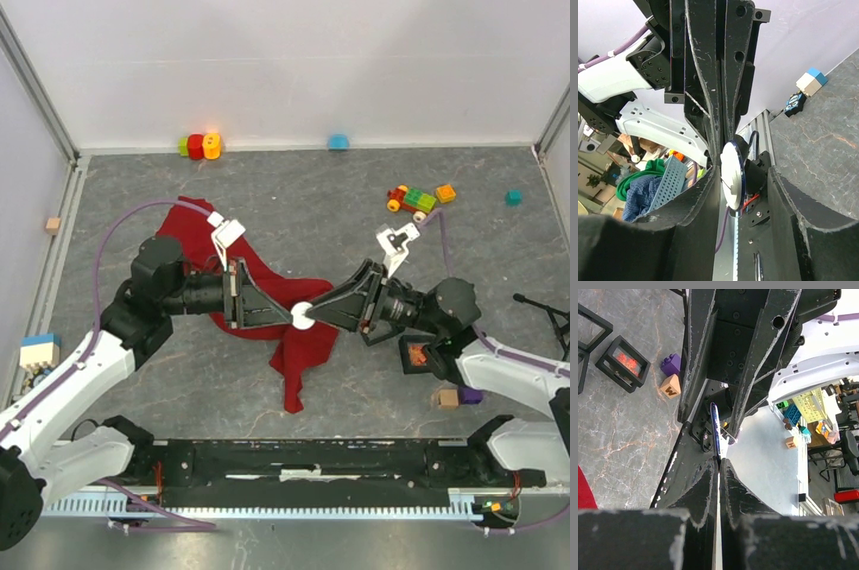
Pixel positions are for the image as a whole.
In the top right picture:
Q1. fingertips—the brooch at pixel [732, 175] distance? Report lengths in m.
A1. ~0.009m.

